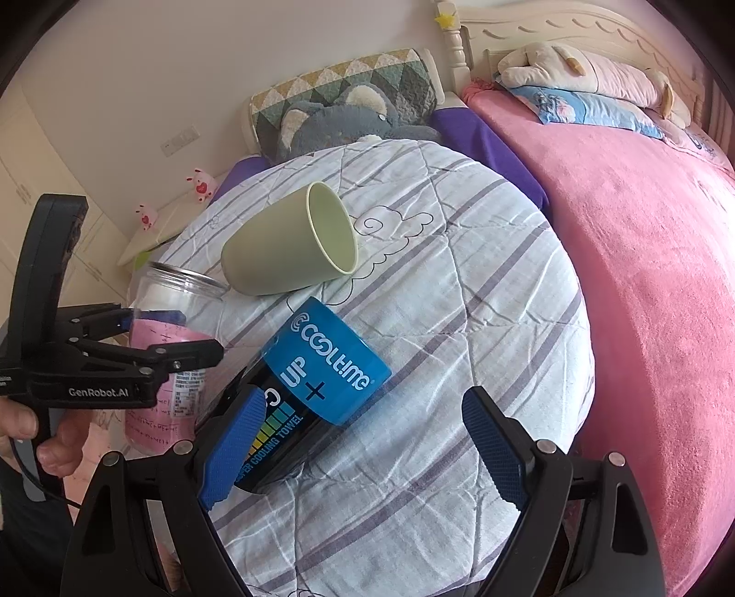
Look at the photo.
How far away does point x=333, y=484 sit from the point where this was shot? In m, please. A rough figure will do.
roughly 0.15 meters
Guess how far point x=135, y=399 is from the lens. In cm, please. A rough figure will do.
roughly 10 centimeters
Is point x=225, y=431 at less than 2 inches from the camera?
nope
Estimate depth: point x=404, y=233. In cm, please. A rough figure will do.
roughly 24 centimeters
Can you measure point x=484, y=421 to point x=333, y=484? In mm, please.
roughly 106 millimeters
